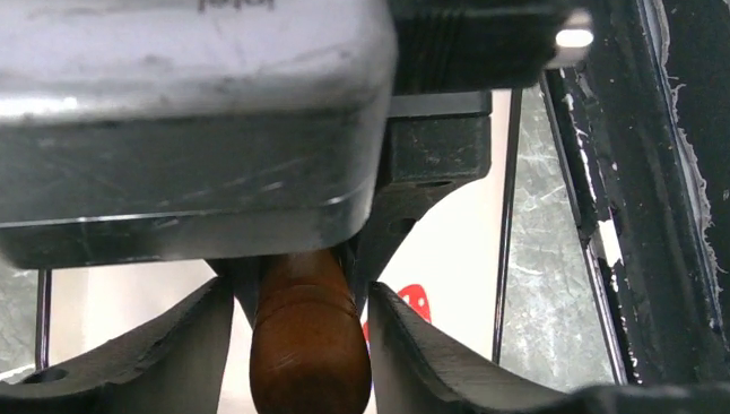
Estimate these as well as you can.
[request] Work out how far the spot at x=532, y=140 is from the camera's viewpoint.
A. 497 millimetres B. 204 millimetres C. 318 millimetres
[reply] C
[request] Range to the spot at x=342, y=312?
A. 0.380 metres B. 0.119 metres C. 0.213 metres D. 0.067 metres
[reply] B
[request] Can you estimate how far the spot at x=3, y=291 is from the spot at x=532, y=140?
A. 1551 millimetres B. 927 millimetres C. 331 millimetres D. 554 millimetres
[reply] C
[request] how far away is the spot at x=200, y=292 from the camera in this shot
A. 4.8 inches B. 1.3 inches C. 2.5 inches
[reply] A
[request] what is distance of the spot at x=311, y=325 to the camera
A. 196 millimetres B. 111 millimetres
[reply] B
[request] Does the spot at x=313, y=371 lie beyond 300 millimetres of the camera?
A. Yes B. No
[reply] B
